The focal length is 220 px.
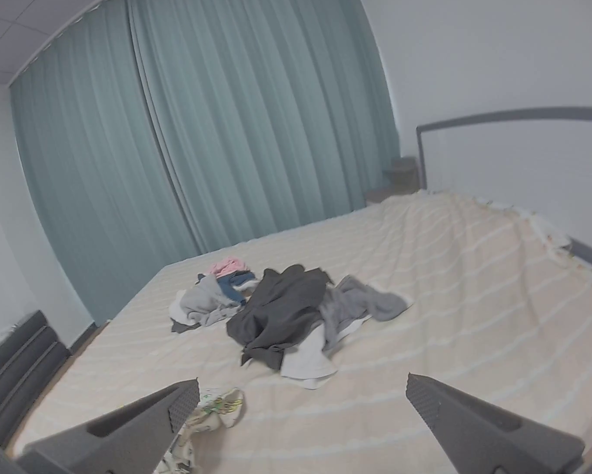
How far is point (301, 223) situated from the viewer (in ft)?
5.89

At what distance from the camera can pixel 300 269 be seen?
0.78 m

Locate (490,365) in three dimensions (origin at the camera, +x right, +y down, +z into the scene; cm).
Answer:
(34.6, 21.2, 27.6)

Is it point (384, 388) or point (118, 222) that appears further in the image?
point (118, 222)

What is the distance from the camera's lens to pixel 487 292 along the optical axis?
1.379ft

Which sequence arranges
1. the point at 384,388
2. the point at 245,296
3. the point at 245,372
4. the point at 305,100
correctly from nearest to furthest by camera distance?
the point at 384,388 → the point at 245,372 → the point at 245,296 → the point at 305,100

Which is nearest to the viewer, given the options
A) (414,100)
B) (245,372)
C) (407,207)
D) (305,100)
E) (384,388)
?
(384,388)

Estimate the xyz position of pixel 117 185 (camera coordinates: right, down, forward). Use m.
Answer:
(-1.459, -0.467, 1.558)

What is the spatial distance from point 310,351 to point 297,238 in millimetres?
892

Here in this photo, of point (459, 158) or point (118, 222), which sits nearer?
point (459, 158)

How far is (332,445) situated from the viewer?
0.25 m

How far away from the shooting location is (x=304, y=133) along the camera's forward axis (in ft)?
5.18

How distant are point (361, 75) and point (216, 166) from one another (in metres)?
1.28

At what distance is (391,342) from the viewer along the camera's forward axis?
415 millimetres

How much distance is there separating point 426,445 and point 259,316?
367 millimetres

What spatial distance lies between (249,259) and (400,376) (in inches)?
36.68

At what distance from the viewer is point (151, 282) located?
1.32 metres

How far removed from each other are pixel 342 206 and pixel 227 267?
122.0 centimetres

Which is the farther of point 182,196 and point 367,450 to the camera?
point 182,196

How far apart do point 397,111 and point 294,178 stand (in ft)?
3.07

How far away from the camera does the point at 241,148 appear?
5.200 ft

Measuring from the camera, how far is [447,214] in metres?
0.77

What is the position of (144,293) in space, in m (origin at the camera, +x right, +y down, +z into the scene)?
(-0.892, 0.310, 1.143)
